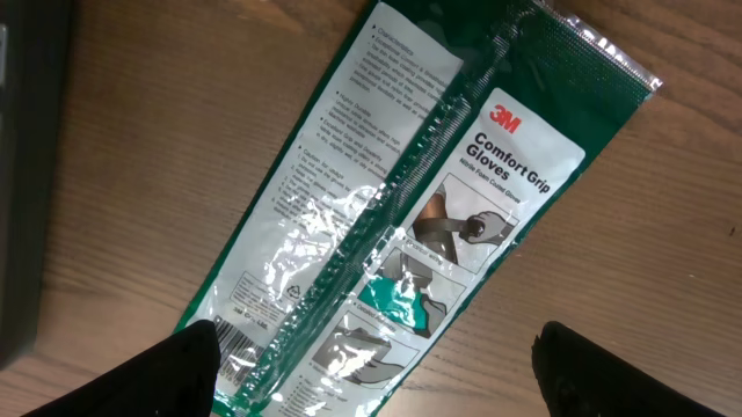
left or right from the gripper to the barcode: left
left or right from the gripper to the package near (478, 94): right
Camera frame vertical offset sign from the gripper's centerline for the barcode: down
